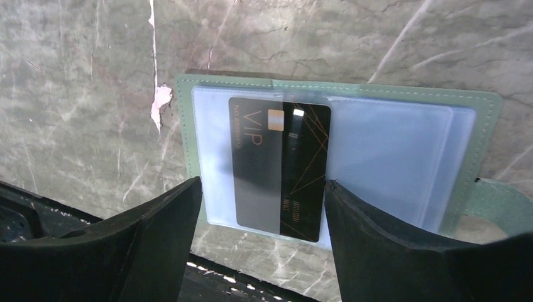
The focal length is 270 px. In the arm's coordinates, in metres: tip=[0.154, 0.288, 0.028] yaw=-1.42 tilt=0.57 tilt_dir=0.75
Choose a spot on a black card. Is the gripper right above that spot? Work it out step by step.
Black card: pixel (280, 129)
Spot straight below the gripper: (270, 172)
Gap right in the picture: about 0.006 m
Gap up in the picture: about 0.027 m
Picture right, in the arm's axes = (cos(yaw), sin(yaw)) = (cos(-1.42), sin(-1.42)) = (0.150, -0.989)
Picture up, in the arm's axes = (-sin(yaw), cos(yaw)) = (0.989, 0.150)
Move = gap right * picture right + gap up * picture up = 0.006 * (0.150, -0.989) + 0.027 * (0.989, 0.150) = (0.028, -0.002) m
Target = tip + move = (0.154, 0.288) + (0.028, -0.002) = (0.182, 0.286) m
Length of the move = sqrt(0.028^2 + (-0.002)^2) = 0.028 m
Lined up (within 0.02 m)? 0.028 >= 0.02, so no
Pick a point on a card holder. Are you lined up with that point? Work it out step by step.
Card holder: pixel (402, 141)
Spot straight below the gripper: (270, 172)
Gap right in the picture: about 0.068 m
Gap up in the picture: about 0.026 m
Picture right, in the arm's axes = (cos(yaw), sin(yaw)) = (cos(-1.42), sin(-1.42)) = (0.150, -0.989)
Picture up, in the arm's axes = (-sin(yaw), cos(yaw)) = (0.989, 0.150)
Move = gap right * picture right + gap up * picture up = 0.068 * (0.150, -0.989) + 0.026 * (0.989, 0.150) = (0.036, -0.063) m
Target = tip + move = (0.154, 0.288) + (0.036, -0.063) = (0.190, 0.225) m
Length of the move = sqrt(0.036^2 + (-0.063)^2) = 0.073 m
Lined up (within 0.02 m)? 0.073 >= 0.02, so no
